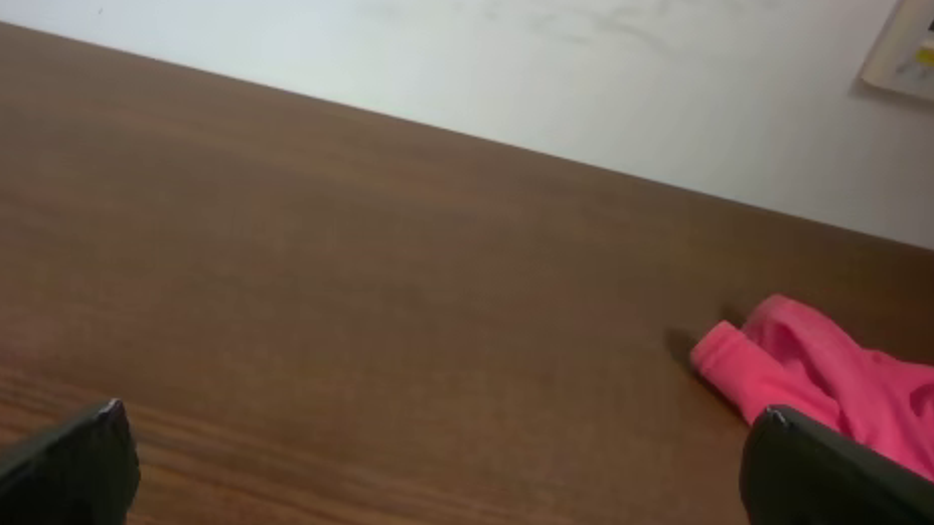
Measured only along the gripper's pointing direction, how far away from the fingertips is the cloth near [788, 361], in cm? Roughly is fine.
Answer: 24 centimetres.
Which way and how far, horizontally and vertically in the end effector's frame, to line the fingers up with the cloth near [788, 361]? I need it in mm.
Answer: Right by 206 millimetres; down by 179 millimetres.
